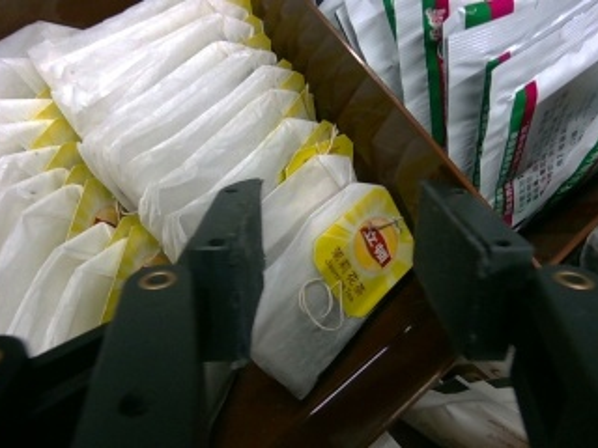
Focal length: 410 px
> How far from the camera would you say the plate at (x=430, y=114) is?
I can't find the plate in this picture.
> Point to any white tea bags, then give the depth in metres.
(x=199, y=140), 0.101 m
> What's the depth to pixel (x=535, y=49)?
0.095 m
